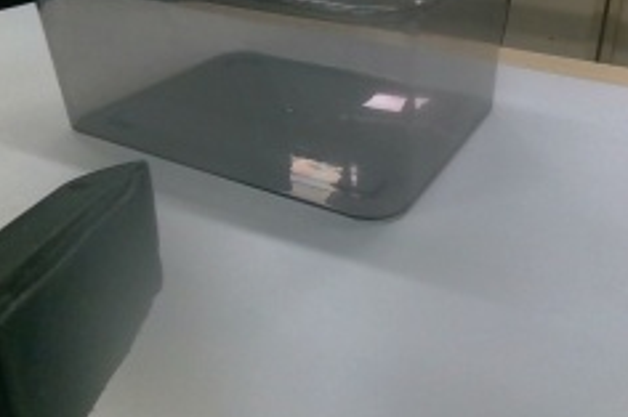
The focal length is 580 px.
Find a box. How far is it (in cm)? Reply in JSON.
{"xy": [278, 54], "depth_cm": 25.0}
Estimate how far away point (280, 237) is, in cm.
25.8
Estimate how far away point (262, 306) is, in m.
0.221
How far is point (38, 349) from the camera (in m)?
0.060
